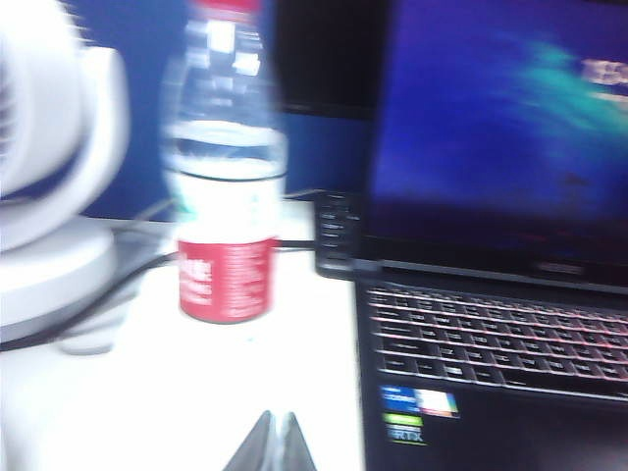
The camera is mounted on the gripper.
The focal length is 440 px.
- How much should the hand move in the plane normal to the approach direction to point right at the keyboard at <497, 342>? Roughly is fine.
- right by 13 cm, down by 14 cm
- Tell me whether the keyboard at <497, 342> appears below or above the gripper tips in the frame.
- above
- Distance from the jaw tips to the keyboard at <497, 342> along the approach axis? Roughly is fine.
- 18 cm
